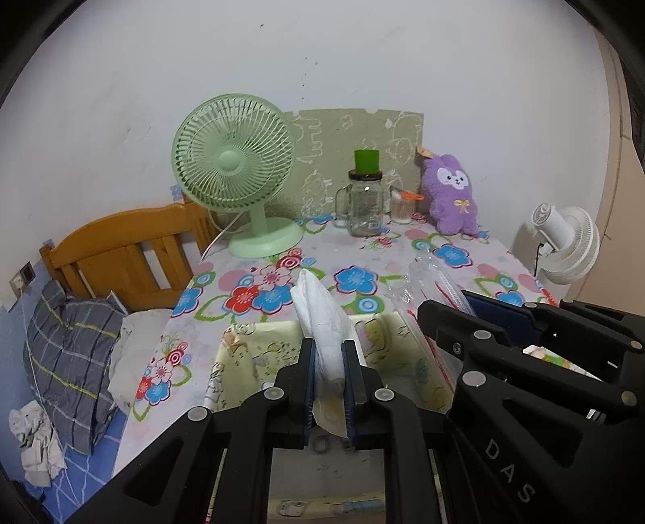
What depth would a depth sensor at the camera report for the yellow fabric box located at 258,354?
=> 0.221 metres
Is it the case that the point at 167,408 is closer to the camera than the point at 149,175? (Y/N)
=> Y
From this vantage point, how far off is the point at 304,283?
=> 0.149 metres
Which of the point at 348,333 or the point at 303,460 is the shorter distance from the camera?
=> The point at 348,333
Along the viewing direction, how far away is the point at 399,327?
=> 0.211 metres
